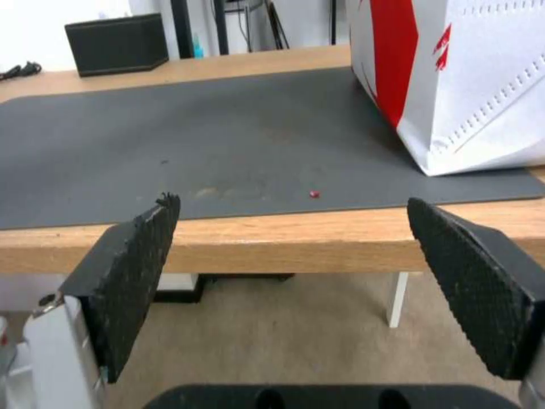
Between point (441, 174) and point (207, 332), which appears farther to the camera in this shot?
point (207, 332)

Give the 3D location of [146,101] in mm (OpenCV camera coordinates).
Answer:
(-229, -135, 496)

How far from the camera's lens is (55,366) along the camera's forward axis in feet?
0.201

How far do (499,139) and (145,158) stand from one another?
0.352m

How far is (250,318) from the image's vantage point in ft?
3.717

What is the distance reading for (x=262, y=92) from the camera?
47.5cm

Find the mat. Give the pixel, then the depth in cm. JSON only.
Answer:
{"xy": [170, 136], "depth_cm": 36.6}

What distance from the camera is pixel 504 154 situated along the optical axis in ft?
0.747

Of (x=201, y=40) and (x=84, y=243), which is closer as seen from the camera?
(x=84, y=243)

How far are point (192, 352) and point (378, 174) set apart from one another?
1.000 m

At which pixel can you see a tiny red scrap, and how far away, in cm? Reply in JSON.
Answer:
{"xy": [314, 195], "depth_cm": 24.3}

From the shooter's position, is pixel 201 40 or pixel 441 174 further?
pixel 201 40

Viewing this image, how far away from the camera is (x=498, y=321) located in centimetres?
7.5

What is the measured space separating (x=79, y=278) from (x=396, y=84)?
0.879 feet

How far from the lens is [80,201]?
0.270 meters

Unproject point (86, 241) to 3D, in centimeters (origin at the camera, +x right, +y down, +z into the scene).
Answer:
(-15.9, 2.5, 23.4)

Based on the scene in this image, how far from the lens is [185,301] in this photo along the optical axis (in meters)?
1.217

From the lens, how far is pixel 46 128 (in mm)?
433

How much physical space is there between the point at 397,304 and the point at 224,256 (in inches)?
37.23
